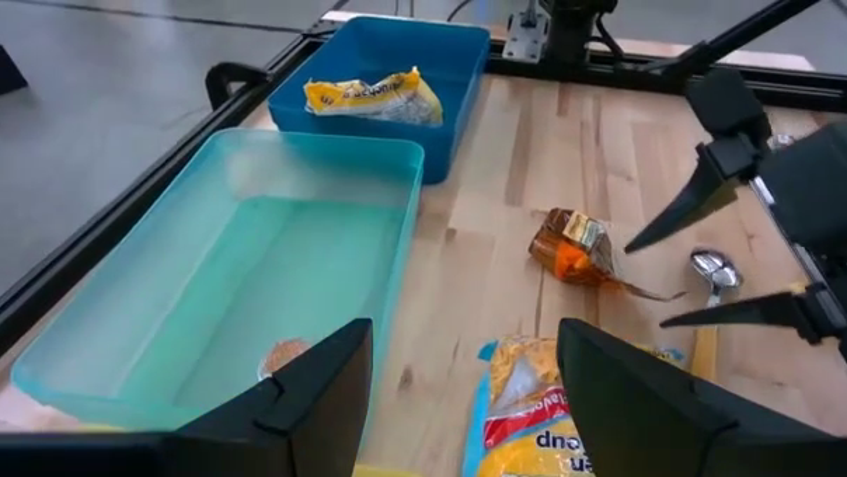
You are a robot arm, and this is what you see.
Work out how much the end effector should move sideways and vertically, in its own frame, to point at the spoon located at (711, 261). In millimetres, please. It's 223 mm right and 75 mm down in the gripper's frame.
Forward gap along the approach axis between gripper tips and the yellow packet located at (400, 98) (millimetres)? About 345 mm, forward only.
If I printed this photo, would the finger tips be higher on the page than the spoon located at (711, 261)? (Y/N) N.
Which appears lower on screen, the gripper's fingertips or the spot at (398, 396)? In the frame, the spot at (398, 396) appears lower than the gripper's fingertips.
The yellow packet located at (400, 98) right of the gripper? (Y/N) N
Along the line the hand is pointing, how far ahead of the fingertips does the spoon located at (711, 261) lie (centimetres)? 25.3 cm or so.
